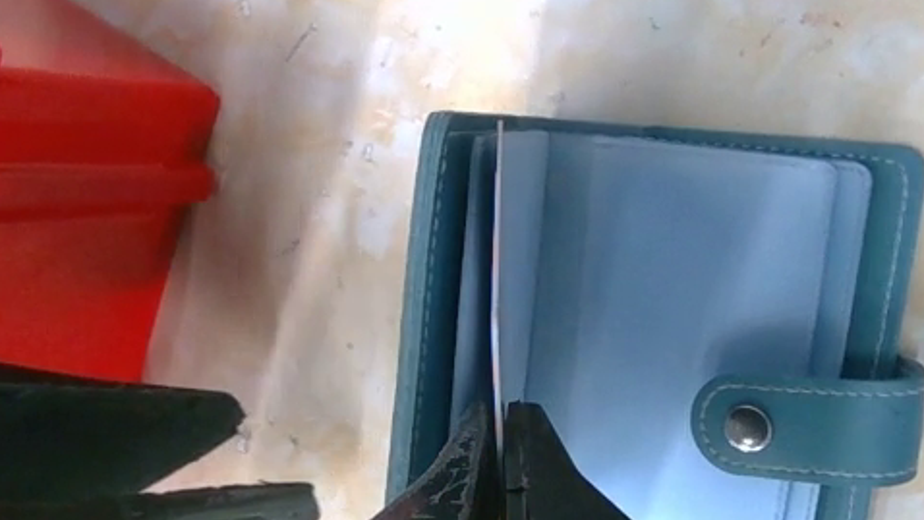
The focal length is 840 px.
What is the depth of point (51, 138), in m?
0.20
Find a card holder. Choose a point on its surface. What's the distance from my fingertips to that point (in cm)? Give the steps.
Where the fingertips would meet: pixel (509, 416), depth ≈ 14.9 cm
Card holder: pixel (687, 275), depth ≈ 18.5 cm
Ahead = object depth - fingertip depth = 18.5 - 14.9 = 3.6 cm
Right of the fingertips ≈ 3.8 cm
Down from the fingertips ≈ -2.6 cm
Distance = sqrt(ahead^2 + right^2 + down^2) = sqrt(3.6^2 + 3.8^2 + (-2.6)^2) = 5.8 cm
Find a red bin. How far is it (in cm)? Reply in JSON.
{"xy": [72, 120], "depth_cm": 19.9}
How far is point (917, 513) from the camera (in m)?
0.17
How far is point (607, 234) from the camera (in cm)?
18.8
